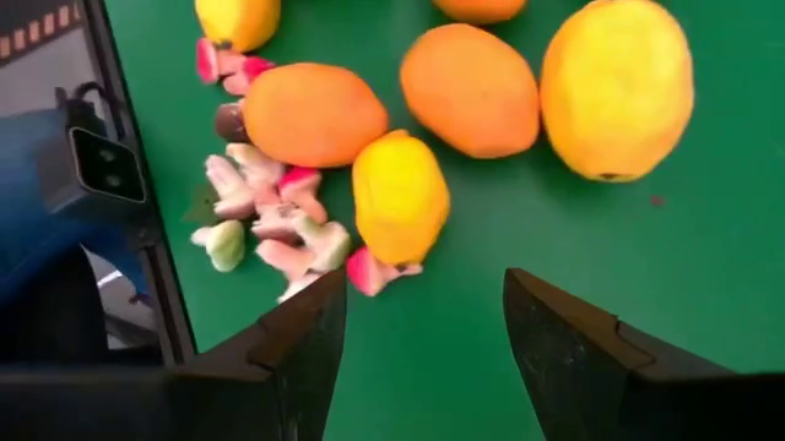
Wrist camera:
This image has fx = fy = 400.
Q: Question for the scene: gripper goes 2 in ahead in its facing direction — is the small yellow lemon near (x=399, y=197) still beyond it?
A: yes
